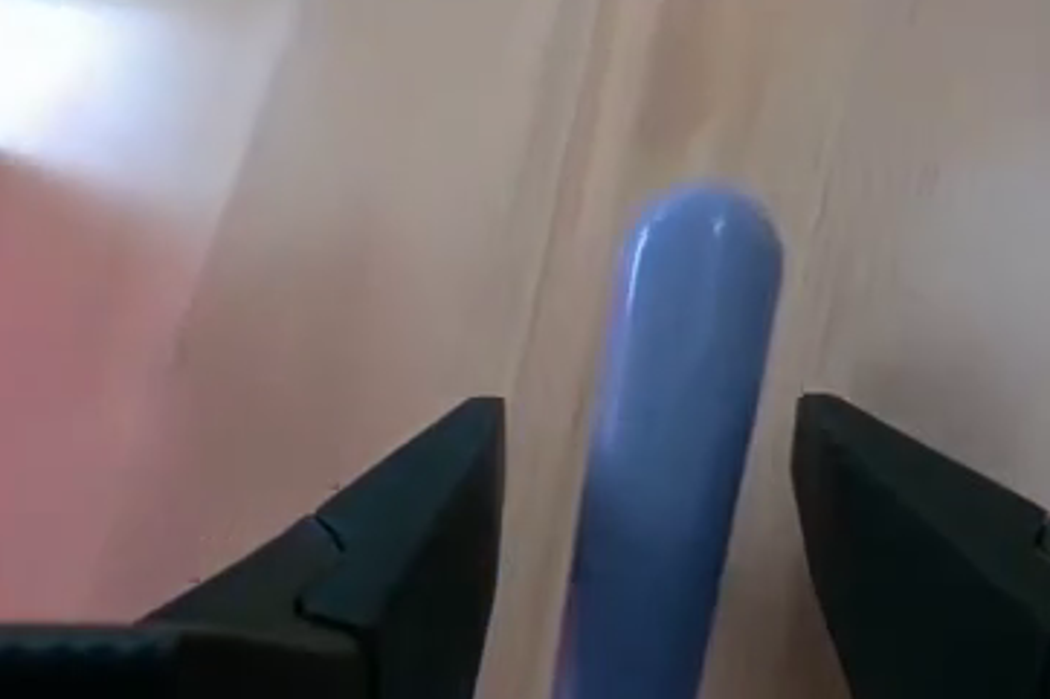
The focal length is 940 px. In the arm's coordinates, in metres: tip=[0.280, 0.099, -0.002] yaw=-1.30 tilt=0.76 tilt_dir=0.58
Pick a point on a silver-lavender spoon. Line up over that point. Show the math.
Silver-lavender spoon: pixel (665, 445)
Going straight down, the gripper lands at: (664, 442)
Gap right in the image ≈ 0.002 m
Gap up in the image ≈ -0.003 m
Image right, in the arm's axes = (cos(yaw), sin(yaw)) = (cos(-1.30), sin(-1.30)) = (0.267, -0.964)
Image up, in the arm's axes = (-sin(yaw), cos(yaw)) = (0.964, 0.267)
Move = gap right × image right + gap up × image up = 0.002 × (0.267, -0.964) + (-0.003) × (0.964, 0.267) = (-0.002, -0.003) m
Target = tip + move = (0.280, 0.099) + (-0.002, -0.003) = (0.278, 0.096) m
Distance to move = √((-0.002)² + (-0.003)²) = 0.004 m
Lined up before moving (within 0.02 m)? 0.004 < 0.02, so yes
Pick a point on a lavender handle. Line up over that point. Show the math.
Lavender handle: pixel (694, 253)
Going straight down, the gripper lands at: (664, 442)
Gap right in the image ≈ 0.007 m
Gap up in the image ≈ 0.017 m
Image right, in the arm's axes = (cos(yaw), sin(yaw)) = (cos(-1.30), sin(-1.30)) = (0.267, -0.964)
Image up, in the arm's axes = (-sin(yaw), cos(yaw)) = (0.964, 0.267)
Move = gap right × image right + gap up × image up = 0.007 × (0.267, -0.964) + 0.017 × (0.964, 0.267) = (0.018, -0.002) m
Target = tip + move = (0.280, 0.099) + (0.018, -0.002) = (0.298, 0.097) m
Distance to move = √(0.018² + (-0.002)²) = 0.018 m
Lined up before moving (within 0.02 m)? 0.018 < 0.02, so yes
